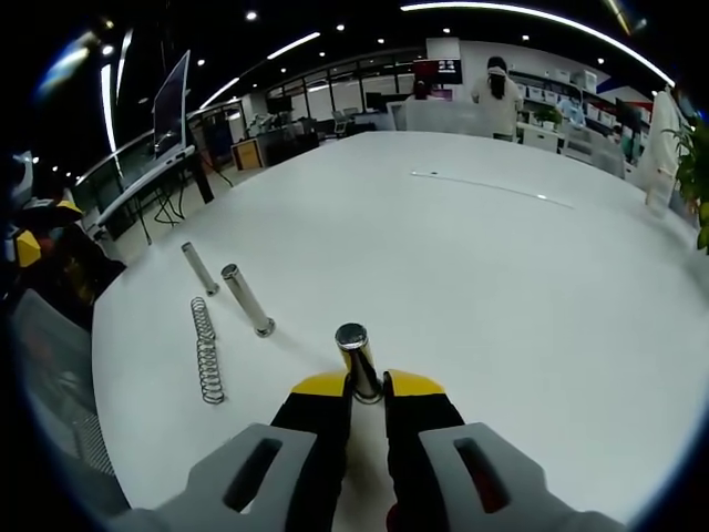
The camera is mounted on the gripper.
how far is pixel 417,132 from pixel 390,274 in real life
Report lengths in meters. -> ~0.882 m
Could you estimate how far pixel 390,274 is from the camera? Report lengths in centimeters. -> ~19.3 cm
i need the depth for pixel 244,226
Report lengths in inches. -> ~12.3 in
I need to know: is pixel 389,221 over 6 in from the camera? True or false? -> true
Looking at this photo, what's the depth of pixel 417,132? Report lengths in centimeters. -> ~83.4 cm
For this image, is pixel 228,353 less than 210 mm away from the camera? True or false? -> true
